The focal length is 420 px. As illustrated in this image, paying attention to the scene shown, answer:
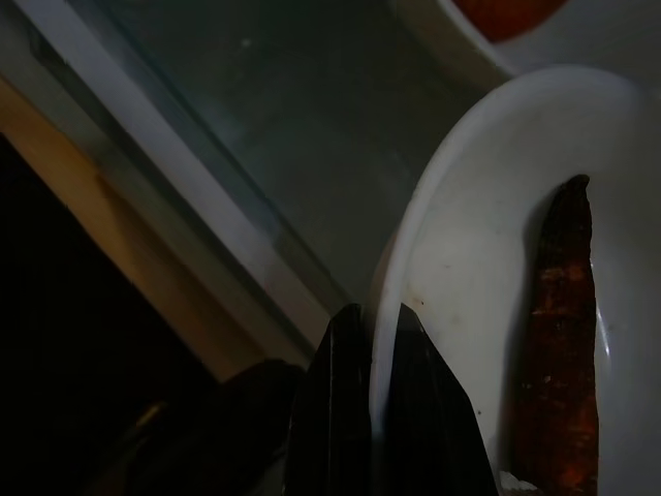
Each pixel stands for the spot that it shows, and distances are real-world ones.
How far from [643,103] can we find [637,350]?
9.2 cm

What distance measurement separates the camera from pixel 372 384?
0.240 feet

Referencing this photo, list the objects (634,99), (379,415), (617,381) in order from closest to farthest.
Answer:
1. (379,415)
2. (634,99)
3. (617,381)

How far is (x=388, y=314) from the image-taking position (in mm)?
75

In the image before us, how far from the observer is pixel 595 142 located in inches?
5.00

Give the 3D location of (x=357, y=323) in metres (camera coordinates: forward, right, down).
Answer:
(0.083, 0.005, 0.016)

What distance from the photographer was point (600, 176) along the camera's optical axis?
0.137 meters

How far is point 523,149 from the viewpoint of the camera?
0.121 metres

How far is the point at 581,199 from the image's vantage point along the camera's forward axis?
5.41 inches

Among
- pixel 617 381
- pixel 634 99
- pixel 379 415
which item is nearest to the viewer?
pixel 379 415

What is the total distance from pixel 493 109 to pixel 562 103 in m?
0.035

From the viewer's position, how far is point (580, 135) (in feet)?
0.409

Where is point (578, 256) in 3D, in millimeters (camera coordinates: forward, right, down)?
(132, 79, 5)

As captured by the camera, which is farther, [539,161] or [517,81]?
[539,161]

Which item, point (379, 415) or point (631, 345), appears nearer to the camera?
point (379, 415)

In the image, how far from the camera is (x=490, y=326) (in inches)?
5.27

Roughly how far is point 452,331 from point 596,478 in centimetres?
5.7

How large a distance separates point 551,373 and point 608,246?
0.059m

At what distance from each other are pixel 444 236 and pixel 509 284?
3.1 cm

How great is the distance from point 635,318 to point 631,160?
62mm

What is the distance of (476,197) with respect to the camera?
12.5 centimetres

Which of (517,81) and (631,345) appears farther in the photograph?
(631,345)

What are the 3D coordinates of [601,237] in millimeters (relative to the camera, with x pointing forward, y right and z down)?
(152, 99, -2)
